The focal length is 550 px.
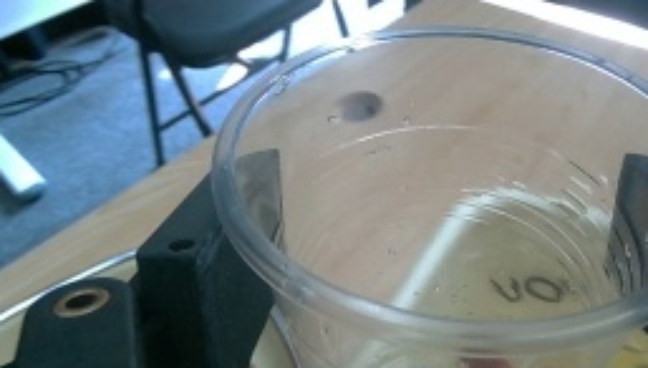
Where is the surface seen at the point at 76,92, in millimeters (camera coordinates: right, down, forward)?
(-785, -298, 1877)

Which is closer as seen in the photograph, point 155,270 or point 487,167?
point 155,270

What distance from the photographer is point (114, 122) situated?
67.36 inches

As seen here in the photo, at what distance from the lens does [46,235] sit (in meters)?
1.407

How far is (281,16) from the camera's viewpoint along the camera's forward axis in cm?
112.5

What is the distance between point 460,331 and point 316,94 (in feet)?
0.204

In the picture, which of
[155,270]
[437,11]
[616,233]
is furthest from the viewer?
[437,11]

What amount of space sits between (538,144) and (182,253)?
0.266 feet

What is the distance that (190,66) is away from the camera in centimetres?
107.3

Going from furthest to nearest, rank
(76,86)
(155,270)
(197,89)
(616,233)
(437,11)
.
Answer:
(76,86)
(197,89)
(437,11)
(616,233)
(155,270)

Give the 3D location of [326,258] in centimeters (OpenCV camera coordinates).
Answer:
(0.1, 1.7, 13.0)

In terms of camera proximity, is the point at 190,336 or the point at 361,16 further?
the point at 361,16

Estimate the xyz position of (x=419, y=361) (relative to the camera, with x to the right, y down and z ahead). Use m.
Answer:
(0.012, 0.022, 0.067)

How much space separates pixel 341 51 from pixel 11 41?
6.969 ft

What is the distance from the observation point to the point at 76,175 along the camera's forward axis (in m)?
1.557

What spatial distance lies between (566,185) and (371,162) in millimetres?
45

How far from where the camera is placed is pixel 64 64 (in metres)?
1.980

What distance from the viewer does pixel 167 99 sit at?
1732 mm

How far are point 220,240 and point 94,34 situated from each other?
2.286 meters

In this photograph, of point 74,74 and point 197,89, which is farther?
point 74,74

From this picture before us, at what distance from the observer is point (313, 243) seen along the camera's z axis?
0.125m

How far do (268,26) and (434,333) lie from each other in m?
1.109

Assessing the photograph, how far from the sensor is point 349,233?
0.133 meters
